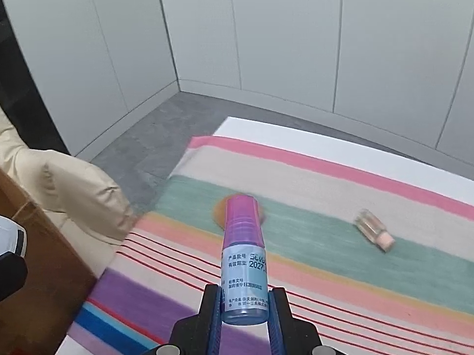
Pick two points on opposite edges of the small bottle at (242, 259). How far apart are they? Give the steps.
Real size ≈ 1.8 cm
Edge pixels: (221, 260), (266, 259)
Size in the image = √((266 − 221)² + (260 − 259)²) = 45 px
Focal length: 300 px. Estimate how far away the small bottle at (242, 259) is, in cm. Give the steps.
Depth = focal length × real size / size in the image = 300 × 1.8 / 45 = 12.0 cm
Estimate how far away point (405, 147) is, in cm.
111.5
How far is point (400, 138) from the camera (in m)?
1.096
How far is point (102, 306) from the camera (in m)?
0.353
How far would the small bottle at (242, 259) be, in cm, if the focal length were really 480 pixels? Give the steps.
Depth = focal length × real size / size in the image = 480 × 1.8 / 45 = 19.2 cm
